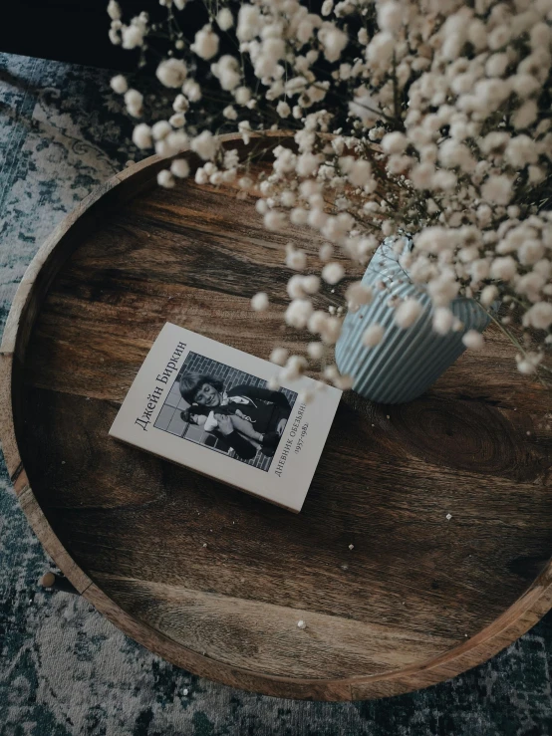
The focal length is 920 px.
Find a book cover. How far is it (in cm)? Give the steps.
Location: (227, 416)
Opposite edges: (136, 378), (319, 456)
Span in the image = sqrt((319 - 136)^2 + (456 - 378)^2) = 199 px
Physical span: about 20.7 cm
Distance from the camera = focal length * physical span / span in the image = 920 * 20.7 / 199 = 95.7 cm
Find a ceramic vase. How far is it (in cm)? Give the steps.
Location: (400, 345)
Opposite edges: (380, 402), (410, 241)
Span in the image = sqrt((410 - 380)^2 + (402 - 241)^2) = 164 px
Physical span: about 15.9 cm
Distance from the camera = focal length * physical span / span in the image = 920 * 15.9 / 164 = 89.2 cm
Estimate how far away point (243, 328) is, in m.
1.02
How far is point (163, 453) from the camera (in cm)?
93.5
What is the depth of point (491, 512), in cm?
95.7
